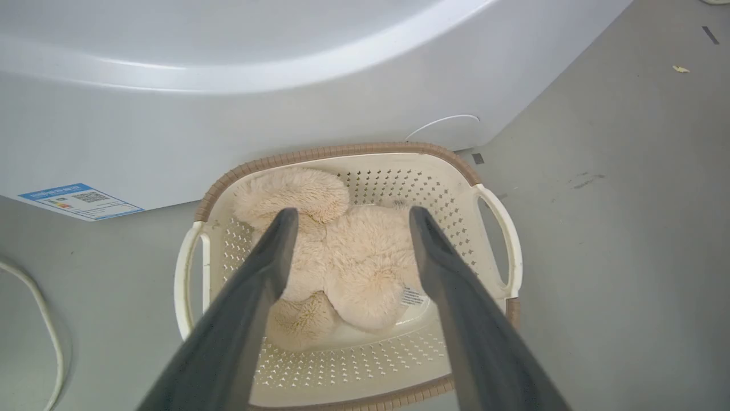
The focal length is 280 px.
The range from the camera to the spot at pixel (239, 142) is 28.3cm.
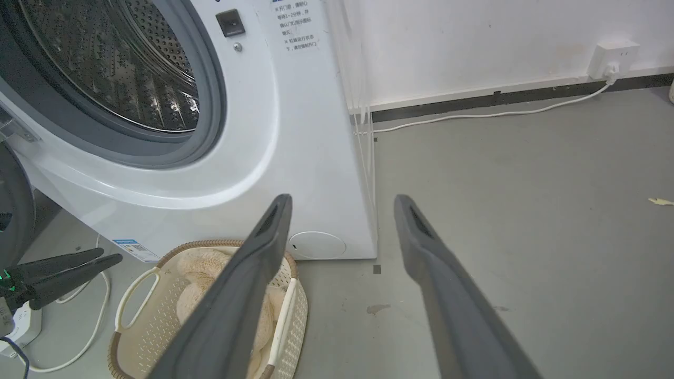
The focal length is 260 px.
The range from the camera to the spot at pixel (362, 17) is 67.7cm.
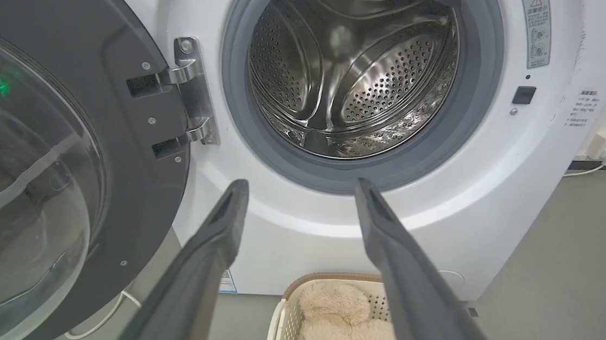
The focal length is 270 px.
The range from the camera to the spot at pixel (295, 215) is 45.9cm.
